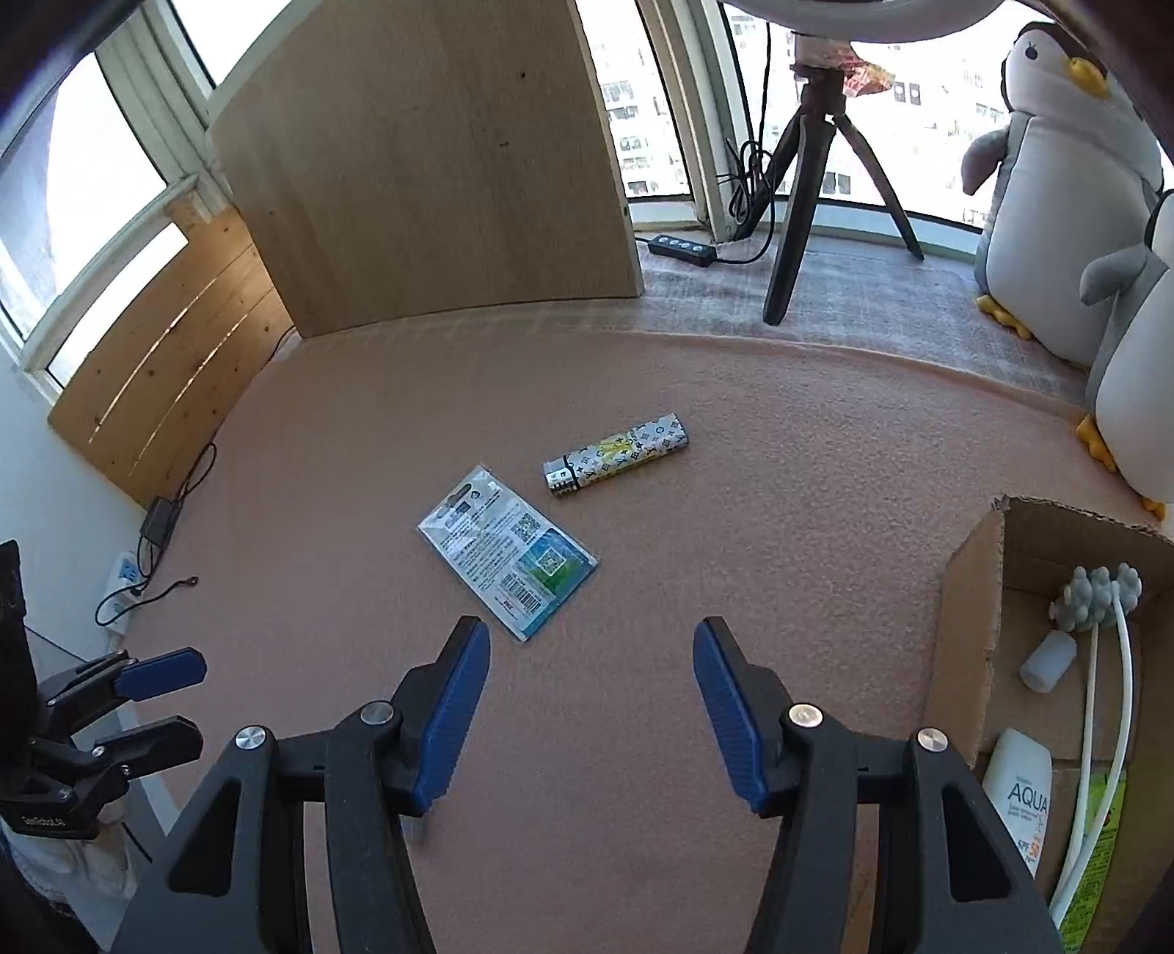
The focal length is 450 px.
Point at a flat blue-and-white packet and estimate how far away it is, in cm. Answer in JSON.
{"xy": [509, 561], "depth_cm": 23.6}
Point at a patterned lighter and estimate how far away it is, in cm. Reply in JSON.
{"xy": [616, 455], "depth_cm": 24.7}
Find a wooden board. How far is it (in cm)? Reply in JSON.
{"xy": [425, 169], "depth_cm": 30.1}
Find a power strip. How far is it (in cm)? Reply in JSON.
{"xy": [682, 249], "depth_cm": 35.1}
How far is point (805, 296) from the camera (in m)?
0.291
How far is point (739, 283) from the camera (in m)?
0.318
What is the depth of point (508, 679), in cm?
20.8
